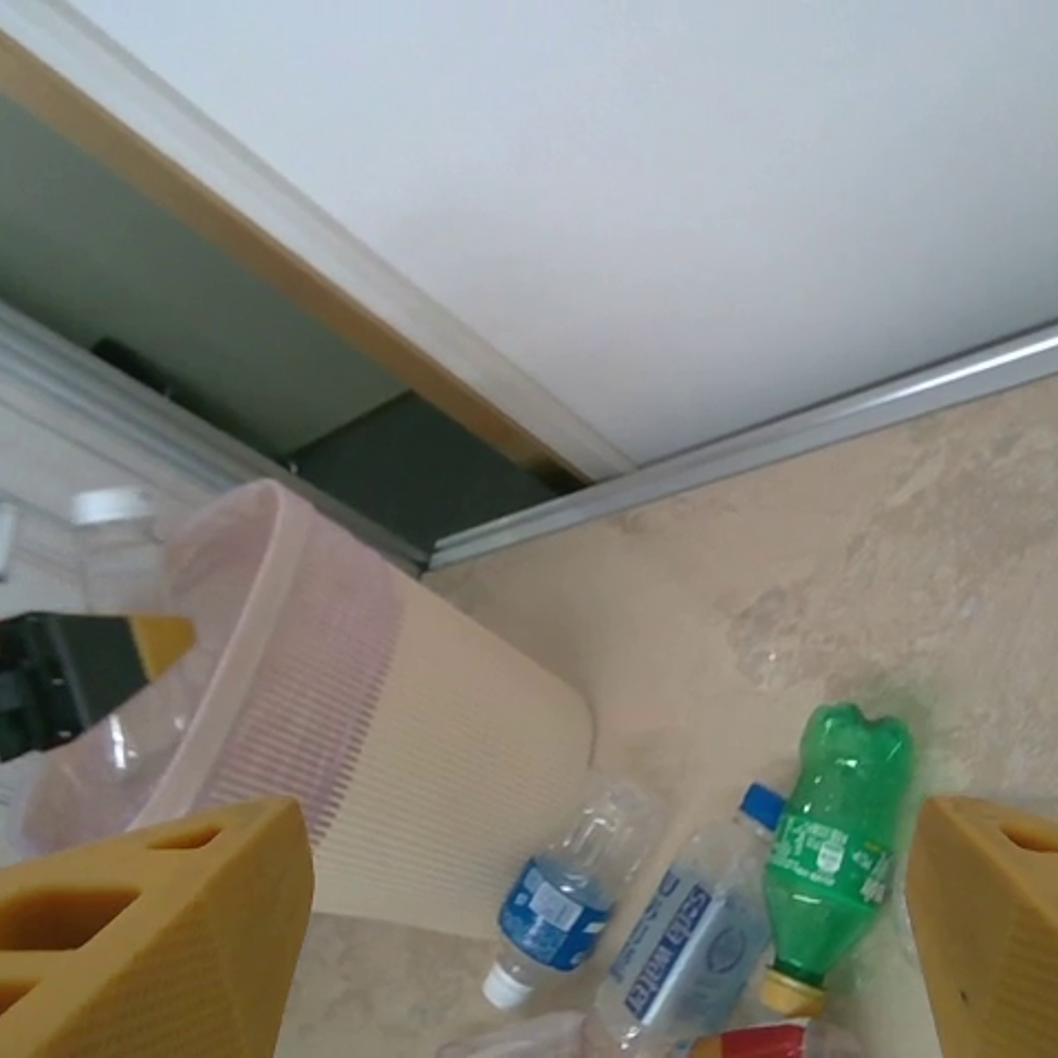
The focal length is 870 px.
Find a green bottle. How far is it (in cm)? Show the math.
Pixel: (832, 860)
Opposite edges: (789, 1015), (870, 722)
Size in pixels = sqrt((870 - 789)**2 + (1015 - 722)**2) = 304 px
Physical size ~ 15.2 cm
Depth = focal length * physical size / size in pixels = 870 * 15.2 / 304 = 43.5 cm
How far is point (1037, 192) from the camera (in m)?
0.55
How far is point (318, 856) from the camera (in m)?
0.49
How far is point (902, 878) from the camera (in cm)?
46.5
